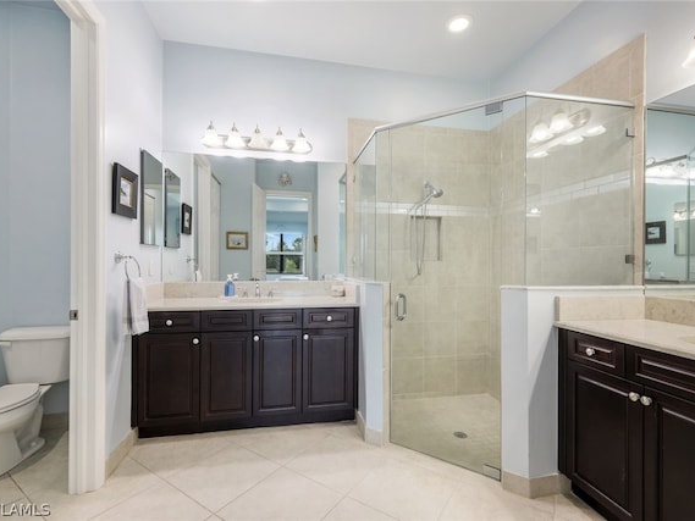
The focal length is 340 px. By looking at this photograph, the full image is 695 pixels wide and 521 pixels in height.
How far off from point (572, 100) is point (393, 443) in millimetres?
2456

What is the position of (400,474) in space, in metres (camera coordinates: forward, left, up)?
(1.91, -0.30, -1.22)

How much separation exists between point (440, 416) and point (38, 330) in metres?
2.92

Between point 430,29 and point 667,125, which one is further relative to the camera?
point 430,29

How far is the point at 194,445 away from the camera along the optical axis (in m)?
2.22

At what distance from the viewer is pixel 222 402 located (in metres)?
2.36

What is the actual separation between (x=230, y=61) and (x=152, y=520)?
3.22 meters

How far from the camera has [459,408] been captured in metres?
2.73

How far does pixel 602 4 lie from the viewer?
6.93ft

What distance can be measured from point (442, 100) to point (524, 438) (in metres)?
2.92

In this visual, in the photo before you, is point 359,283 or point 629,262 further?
point 359,283

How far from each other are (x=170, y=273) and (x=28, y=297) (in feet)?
2.92

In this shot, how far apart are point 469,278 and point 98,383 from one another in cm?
262

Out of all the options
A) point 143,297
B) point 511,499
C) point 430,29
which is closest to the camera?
point 511,499

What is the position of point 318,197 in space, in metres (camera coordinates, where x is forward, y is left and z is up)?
(3.08, 0.26, 0.58)

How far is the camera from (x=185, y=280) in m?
2.85

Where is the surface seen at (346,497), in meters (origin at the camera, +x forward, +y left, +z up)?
(1.71, 0.00, -1.21)

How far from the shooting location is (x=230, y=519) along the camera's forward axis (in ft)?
5.16

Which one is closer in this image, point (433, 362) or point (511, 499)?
point (511, 499)

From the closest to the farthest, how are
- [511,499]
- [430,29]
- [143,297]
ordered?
[511,499] < [143,297] < [430,29]

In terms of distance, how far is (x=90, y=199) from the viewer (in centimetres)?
176

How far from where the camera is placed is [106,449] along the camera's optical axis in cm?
191

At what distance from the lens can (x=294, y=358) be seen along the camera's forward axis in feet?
8.06
